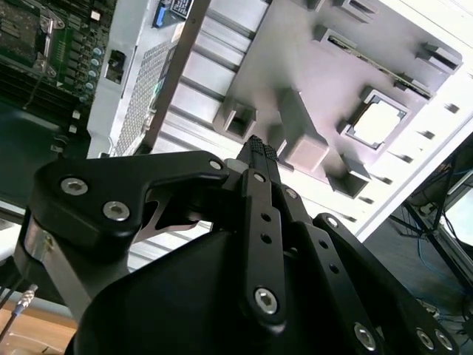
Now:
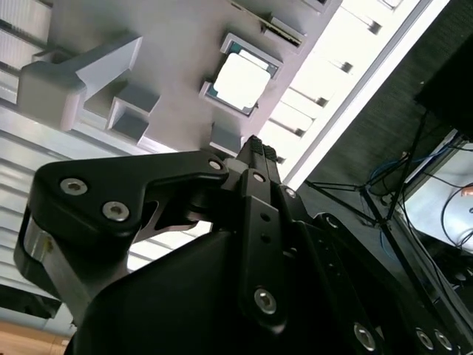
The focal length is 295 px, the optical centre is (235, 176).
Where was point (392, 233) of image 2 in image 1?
[439, 243]
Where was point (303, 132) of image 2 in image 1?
[411, 160]
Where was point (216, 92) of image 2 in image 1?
[354, 132]
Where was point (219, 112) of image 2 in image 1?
[349, 146]
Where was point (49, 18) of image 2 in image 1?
[229, 80]
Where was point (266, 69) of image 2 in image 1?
[397, 115]
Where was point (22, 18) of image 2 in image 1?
[209, 79]
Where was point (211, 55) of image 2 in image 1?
[351, 104]
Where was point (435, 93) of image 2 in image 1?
out of view
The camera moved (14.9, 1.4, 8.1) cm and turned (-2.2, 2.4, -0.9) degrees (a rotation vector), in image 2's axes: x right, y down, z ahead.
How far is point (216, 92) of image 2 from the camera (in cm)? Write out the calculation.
Match in image 1: (354, 132)
Lens distortion: small
Without the rotation = (354, 132) rotated by (2.2, -2.4, 0.9) degrees = (341, 123)
Parallax in x = 341 − 216 = 125 px
Pixels from centre = 341 − 235 = 106 px
Depth = (focal length × move right − pixels from centre × move ahead) / parallax = (295 × 14.9 − 106 × 8.1) / 125 = (4395.5 − 858.6) / 125 = 3536.9 / 125 = 28.3 cm
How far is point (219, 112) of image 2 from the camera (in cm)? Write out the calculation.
Match in image 1: (349, 146)
Lens distortion: small
Without the rotation = (349, 146) rotated by (2.2, -2.4, 0.9) degrees = (336, 137)
Parallax in x = 336 − 219 = 117 px
Pixels from centre = 336 − 235 = 101 px
Depth = (focal length × move right − pixels from centre × move ahead) / parallax = (295 × 14.9 − 101 × 8.1) / 117 = (4395.5 − 818.1) / 117 = 3577.4 / 117 = 30.6 cm
